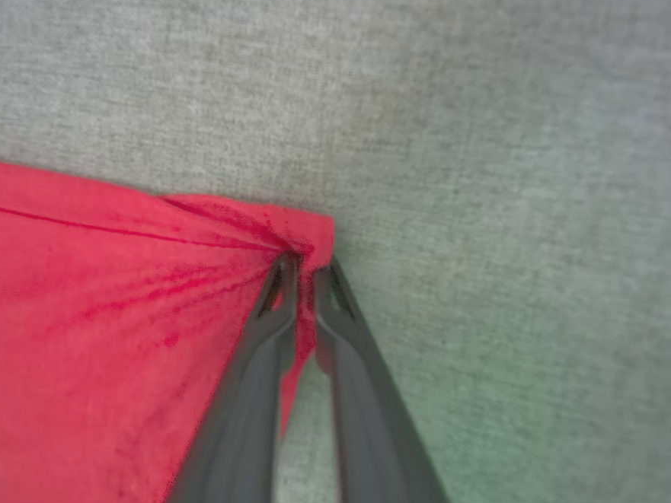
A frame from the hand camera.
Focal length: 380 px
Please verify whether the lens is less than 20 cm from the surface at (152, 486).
yes
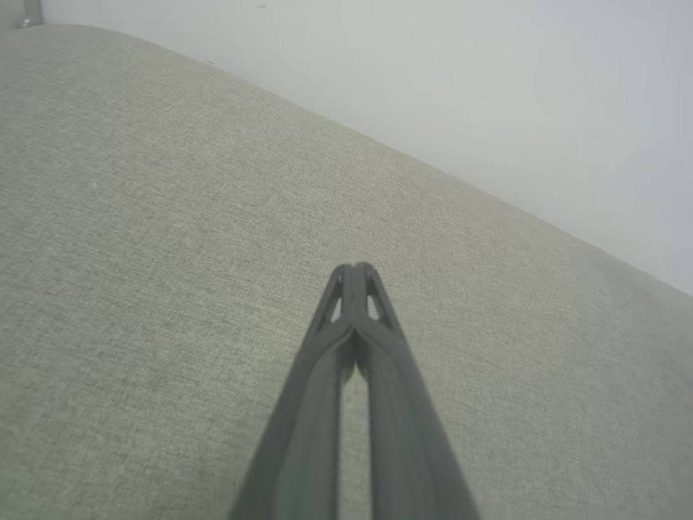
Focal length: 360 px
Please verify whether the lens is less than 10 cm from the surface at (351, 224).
no
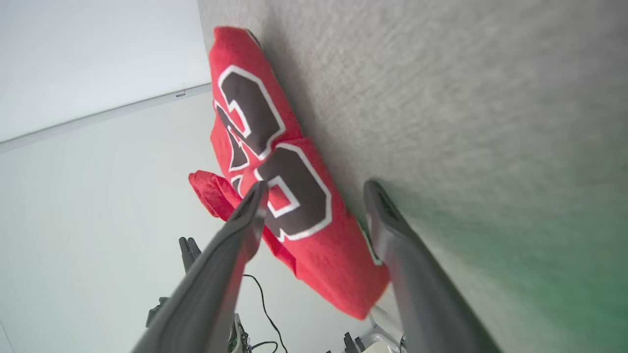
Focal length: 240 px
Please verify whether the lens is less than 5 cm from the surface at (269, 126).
no
